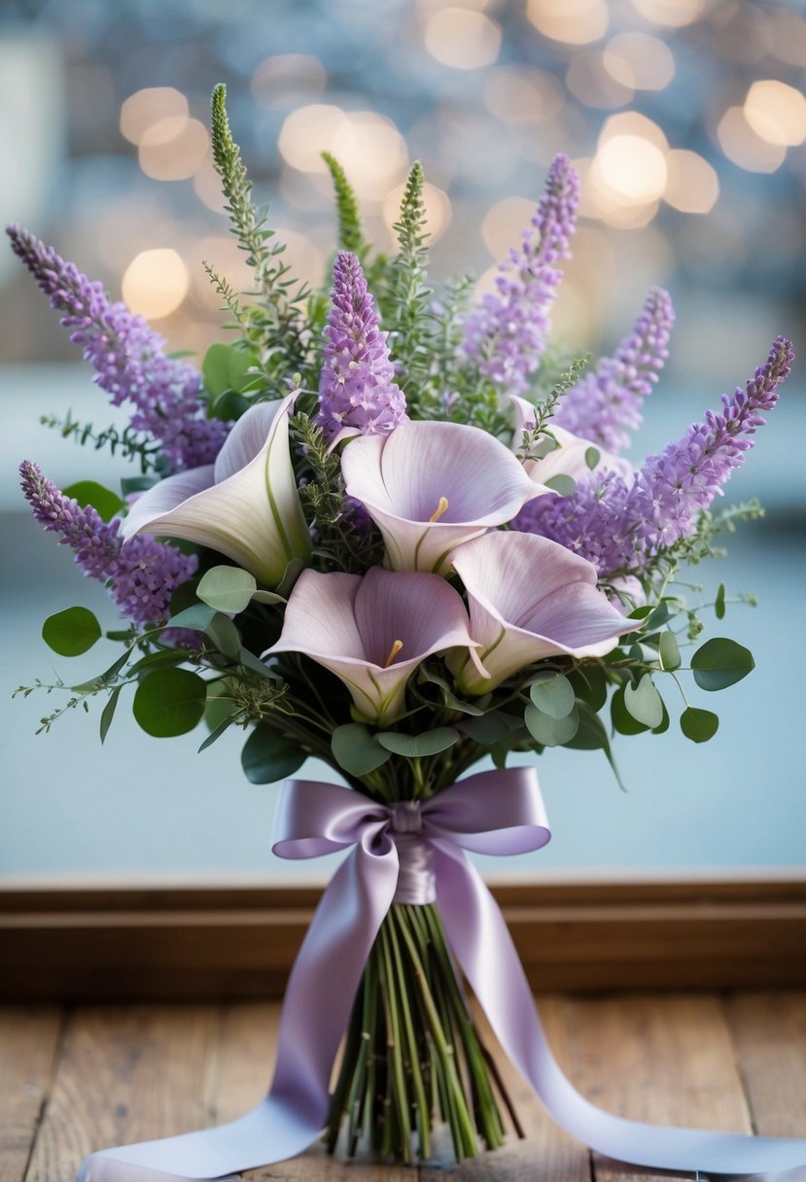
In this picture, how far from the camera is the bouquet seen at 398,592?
It's 73.4 cm away.
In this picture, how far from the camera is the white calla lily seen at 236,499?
It's 71.5 cm away.
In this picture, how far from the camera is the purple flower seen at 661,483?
It's 73.9 cm away.
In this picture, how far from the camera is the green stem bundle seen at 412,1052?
It's 83.2 cm away.
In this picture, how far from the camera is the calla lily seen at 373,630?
It's 74.3 cm away.
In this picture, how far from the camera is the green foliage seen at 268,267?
It's 81.1 cm away.
